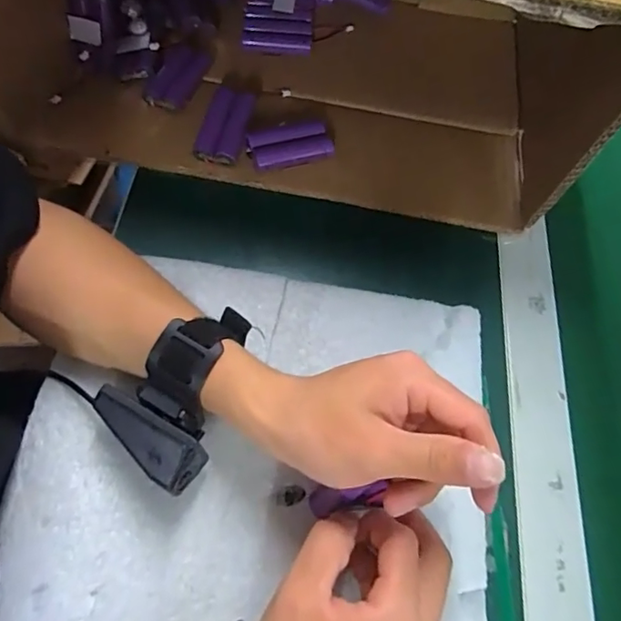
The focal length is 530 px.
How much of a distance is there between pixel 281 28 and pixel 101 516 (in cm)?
42.2

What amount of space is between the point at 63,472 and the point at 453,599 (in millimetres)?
233

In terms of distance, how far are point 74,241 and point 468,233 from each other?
0.29m

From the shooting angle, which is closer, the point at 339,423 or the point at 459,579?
the point at 339,423

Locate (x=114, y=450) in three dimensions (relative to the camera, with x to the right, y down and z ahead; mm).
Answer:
(-119, 80, 332)

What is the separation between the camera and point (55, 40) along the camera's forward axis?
399 millimetres

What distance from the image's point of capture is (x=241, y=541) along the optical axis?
0.33 meters

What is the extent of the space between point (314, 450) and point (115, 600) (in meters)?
0.14

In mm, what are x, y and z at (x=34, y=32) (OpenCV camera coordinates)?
(-214, -216, 373)

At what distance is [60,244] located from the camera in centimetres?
31.9

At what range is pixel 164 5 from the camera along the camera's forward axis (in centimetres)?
45.6

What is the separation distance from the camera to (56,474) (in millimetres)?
322

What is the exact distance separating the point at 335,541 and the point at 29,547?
0.17 m

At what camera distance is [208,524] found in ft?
1.07

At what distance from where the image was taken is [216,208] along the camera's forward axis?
41.6cm

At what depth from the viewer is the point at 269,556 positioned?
1.071 feet

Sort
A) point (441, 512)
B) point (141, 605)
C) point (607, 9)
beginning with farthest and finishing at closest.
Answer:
point (441, 512) > point (141, 605) > point (607, 9)

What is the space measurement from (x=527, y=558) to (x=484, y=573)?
0.04m

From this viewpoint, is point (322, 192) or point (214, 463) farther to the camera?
point (322, 192)

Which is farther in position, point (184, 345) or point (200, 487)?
point (200, 487)

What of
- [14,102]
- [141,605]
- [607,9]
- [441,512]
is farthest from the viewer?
[14,102]

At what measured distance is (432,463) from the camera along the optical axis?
252 mm

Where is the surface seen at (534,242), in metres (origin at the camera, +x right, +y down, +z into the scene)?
(0.180, -0.059, 0.426)
